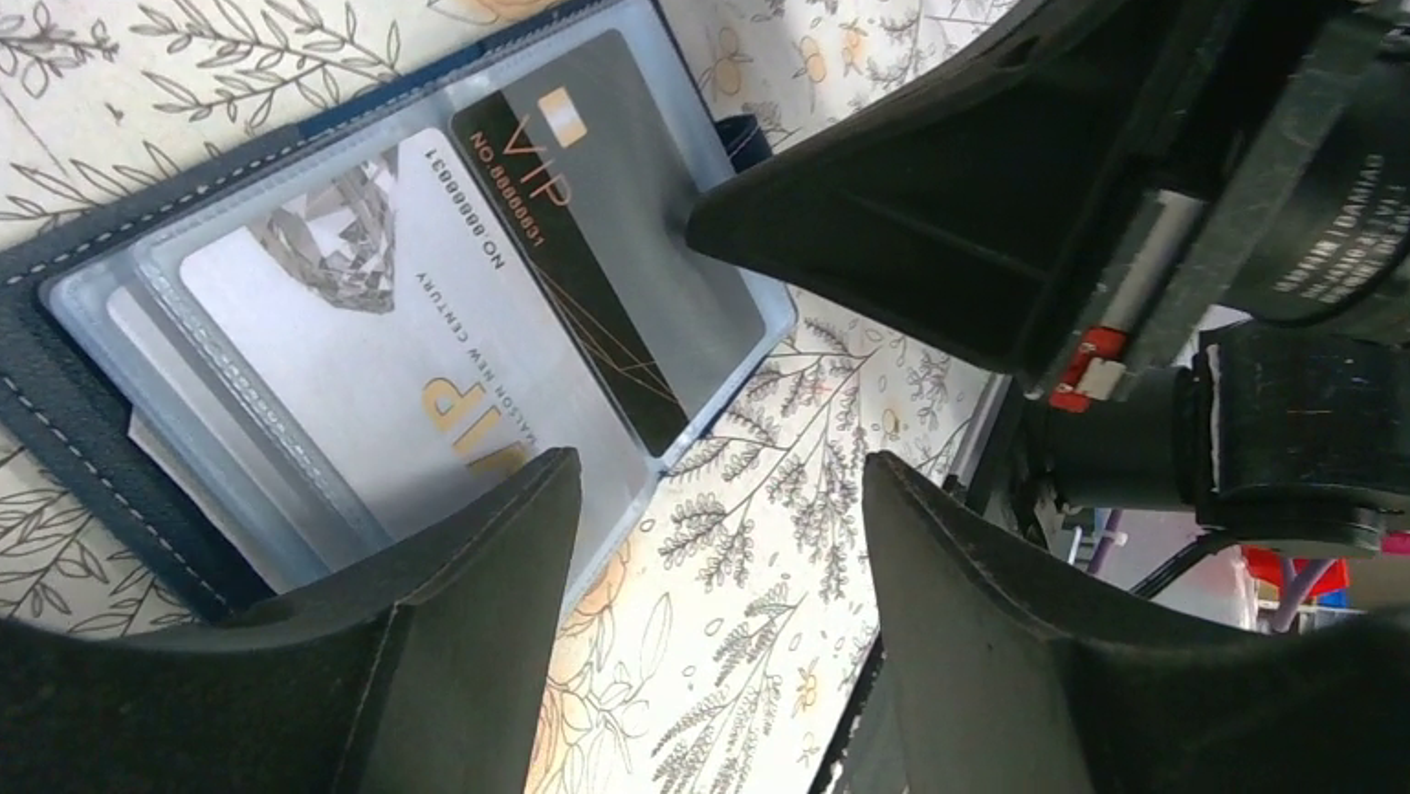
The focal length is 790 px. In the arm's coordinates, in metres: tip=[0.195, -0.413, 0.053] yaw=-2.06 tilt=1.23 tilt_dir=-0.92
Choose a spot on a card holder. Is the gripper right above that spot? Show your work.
Card holder: at (24, 371)
Spot straight below the gripper: (610, 464)
Error right in the image ≈ -0.096 m
Error up in the image ≈ 0.010 m
Image right, in the arm's axes = (cos(yaw), sin(yaw)) = (cos(-2.06), sin(-2.06)) = (-0.470, -0.883)
Image up, in the arm's axes = (-sin(yaw), cos(yaw)) = (0.883, -0.470)
Move = error right × image right + error up × image up = -0.096 × (-0.470, -0.883) + 0.010 × (0.883, -0.470) = (0.054, 0.080) m
Target = tip + move = (0.195, -0.413) + (0.054, 0.080) = (0.249, -0.333) m
Length of the move = √(0.054² + 0.080²) = 0.097 m
Lined up (within 0.02 m)? 0.097 ≥ 0.02, so no
